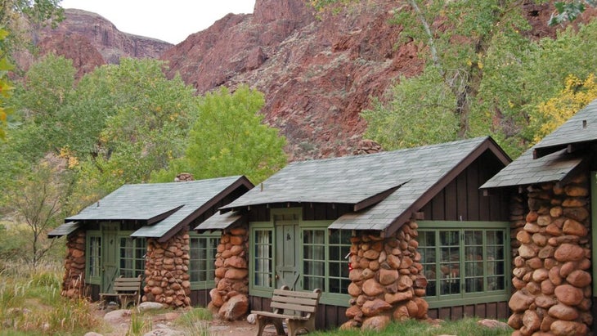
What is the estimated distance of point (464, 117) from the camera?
894 inches

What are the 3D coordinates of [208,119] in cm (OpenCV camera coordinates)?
(-397, -214, 2795)

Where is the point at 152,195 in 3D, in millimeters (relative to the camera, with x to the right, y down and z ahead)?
(-4450, 848, 19219)

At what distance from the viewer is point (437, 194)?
1164 centimetres

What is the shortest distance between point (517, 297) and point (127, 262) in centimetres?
1191

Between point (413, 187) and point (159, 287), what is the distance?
25.3 ft

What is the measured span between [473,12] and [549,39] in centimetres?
644

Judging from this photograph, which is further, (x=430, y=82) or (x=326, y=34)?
(x=326, y=34)

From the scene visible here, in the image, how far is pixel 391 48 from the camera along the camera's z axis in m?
57.2

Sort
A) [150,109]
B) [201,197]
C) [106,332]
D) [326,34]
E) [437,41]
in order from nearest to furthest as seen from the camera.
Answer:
[106,332] → [201,197] → [437,41] → [150,109] → [326,34]

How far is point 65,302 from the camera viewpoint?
13.8 metres

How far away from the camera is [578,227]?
7.86 m

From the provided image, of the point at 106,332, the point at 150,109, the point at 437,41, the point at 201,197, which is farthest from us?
the point at 150,109

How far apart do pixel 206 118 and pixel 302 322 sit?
719 inches

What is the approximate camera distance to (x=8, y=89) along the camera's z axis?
3867 mm

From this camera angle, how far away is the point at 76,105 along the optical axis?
36.5 m

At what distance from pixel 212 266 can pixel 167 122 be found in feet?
57.2

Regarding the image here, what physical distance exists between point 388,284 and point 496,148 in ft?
12.5

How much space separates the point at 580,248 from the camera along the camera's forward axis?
7.81 meters

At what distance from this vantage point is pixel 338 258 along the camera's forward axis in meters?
11.5

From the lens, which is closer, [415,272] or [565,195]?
[565,195]

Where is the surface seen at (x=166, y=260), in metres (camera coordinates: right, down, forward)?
(-3.31, 2.32, 15.80)

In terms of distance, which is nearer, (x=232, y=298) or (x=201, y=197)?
(x=232, y=298)
